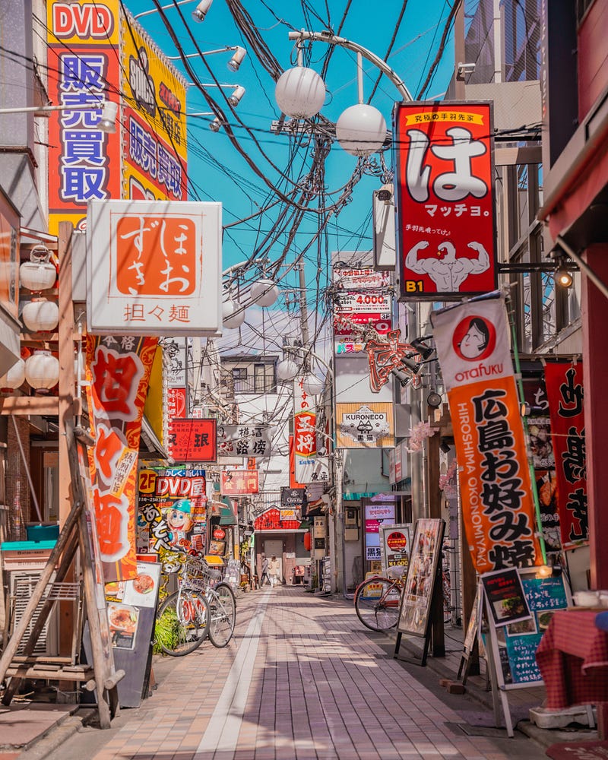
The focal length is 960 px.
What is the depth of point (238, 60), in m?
12.36
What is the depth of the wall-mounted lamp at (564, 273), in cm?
886.7
